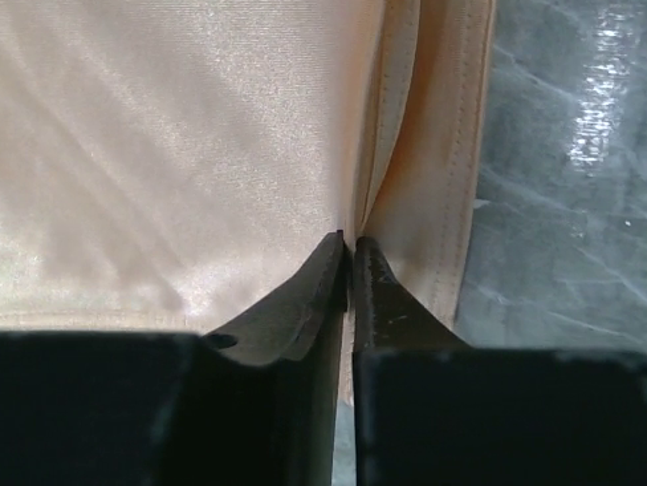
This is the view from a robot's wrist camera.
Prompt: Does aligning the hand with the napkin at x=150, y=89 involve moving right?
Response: No

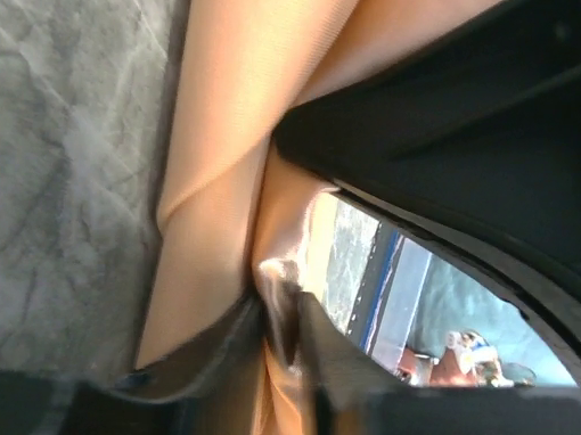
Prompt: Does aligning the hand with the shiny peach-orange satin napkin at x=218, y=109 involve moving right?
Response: No

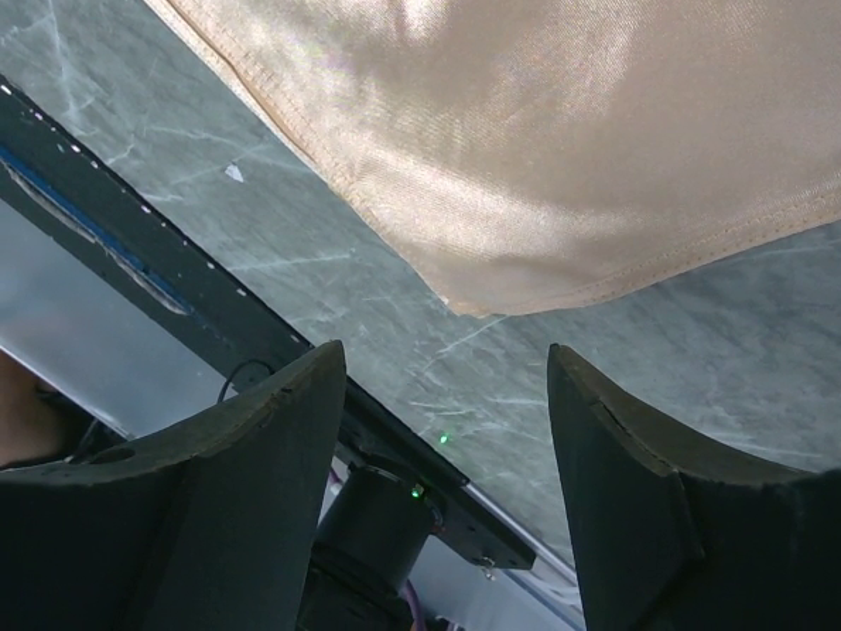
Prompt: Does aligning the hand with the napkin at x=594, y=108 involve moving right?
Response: Yes

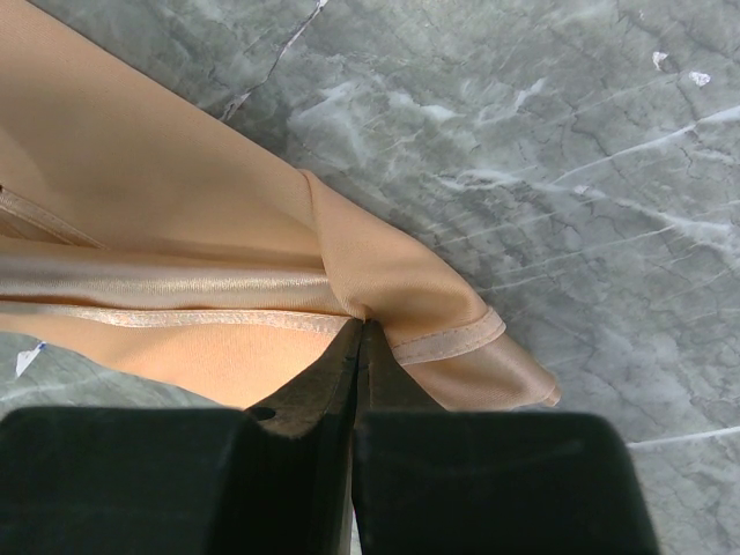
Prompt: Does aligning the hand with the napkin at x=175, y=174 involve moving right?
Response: No

